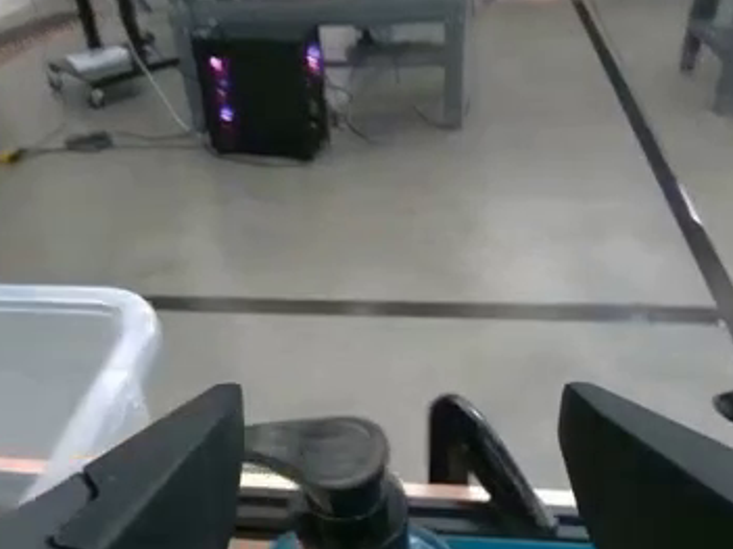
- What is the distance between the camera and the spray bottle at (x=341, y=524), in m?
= 0.16
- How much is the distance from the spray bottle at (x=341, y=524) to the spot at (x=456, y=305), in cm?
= 177
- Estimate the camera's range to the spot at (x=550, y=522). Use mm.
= 312
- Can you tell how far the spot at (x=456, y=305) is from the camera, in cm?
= 191
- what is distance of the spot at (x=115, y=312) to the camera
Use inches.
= 11
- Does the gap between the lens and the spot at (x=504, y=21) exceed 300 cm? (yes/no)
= yes
